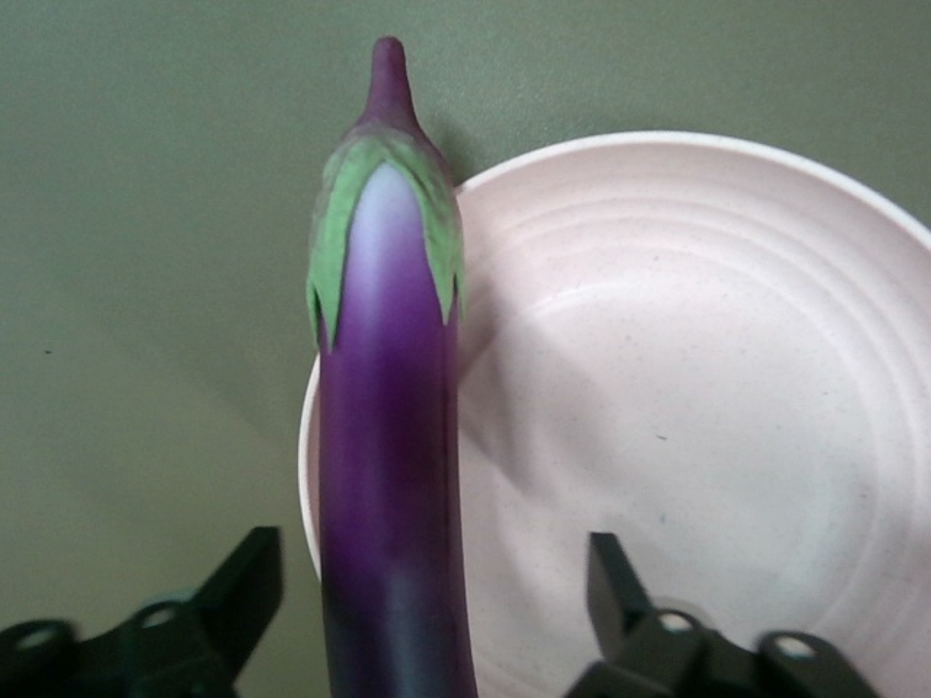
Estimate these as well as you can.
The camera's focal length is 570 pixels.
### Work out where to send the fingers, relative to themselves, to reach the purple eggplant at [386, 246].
8 mm to the left, 90 mm up, 31 mm back

